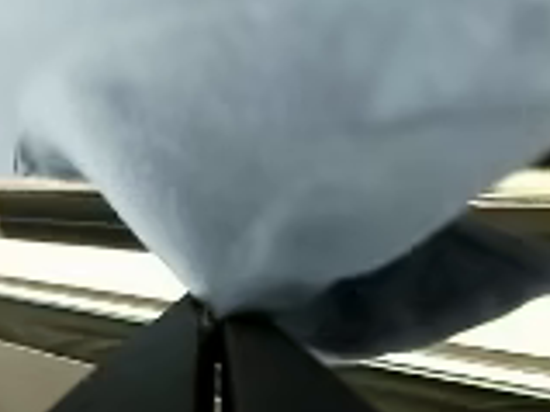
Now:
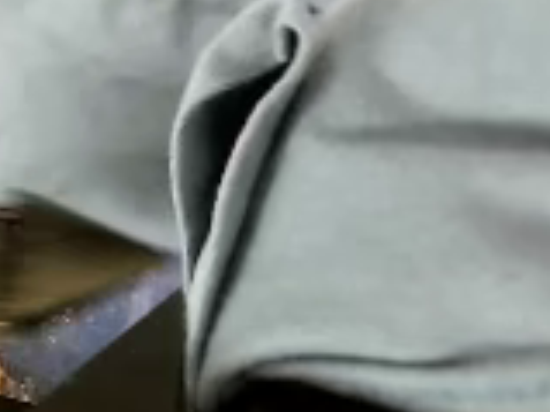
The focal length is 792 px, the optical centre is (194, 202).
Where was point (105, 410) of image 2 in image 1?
on the gripper
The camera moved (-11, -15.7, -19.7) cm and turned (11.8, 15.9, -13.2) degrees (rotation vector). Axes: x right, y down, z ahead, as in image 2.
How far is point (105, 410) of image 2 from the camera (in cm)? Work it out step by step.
Match in image 1: it moves with the camera, so can't triangulate
Estimated depth ≈ 13.0 cm
